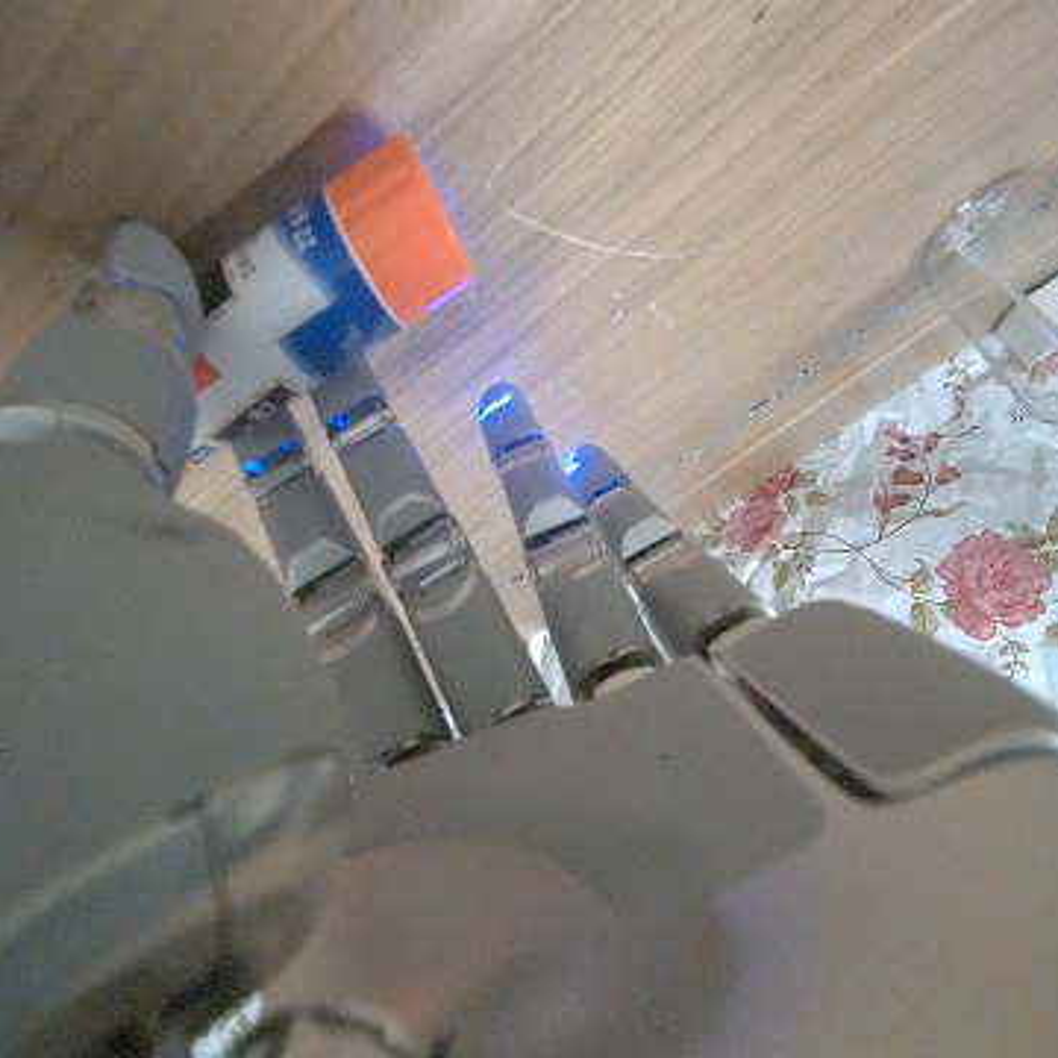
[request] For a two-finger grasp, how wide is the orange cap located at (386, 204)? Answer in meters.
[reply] 0.017 m.
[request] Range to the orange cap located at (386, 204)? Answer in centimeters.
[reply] 11.3 cm.
